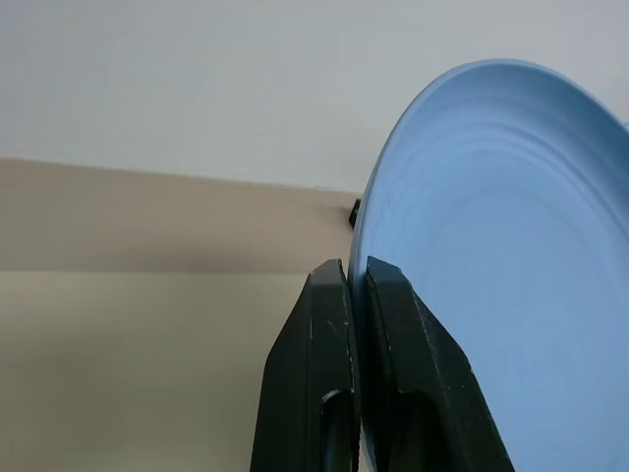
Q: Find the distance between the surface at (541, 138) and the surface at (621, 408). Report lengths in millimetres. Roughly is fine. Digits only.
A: 116
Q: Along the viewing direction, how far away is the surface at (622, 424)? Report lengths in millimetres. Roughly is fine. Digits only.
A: 149
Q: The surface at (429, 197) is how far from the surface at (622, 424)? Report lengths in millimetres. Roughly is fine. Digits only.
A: 119
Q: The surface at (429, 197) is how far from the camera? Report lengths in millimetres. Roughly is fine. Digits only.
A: 134
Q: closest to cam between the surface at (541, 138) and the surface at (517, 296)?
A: surface at (517, 296)
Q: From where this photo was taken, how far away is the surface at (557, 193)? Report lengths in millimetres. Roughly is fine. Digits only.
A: 174
